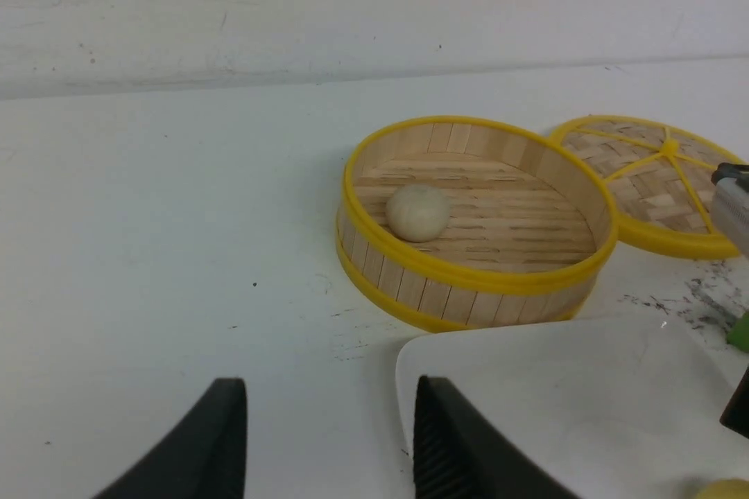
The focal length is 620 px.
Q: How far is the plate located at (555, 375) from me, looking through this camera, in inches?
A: Roughly 18.0 inches from the viewpoint.
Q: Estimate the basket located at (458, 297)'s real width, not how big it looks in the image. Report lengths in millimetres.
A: roughly 229 millimetres
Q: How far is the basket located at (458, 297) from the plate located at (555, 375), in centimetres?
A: It's about 8.9 centimetres.
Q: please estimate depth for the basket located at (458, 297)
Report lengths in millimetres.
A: 456 millimetres or so.
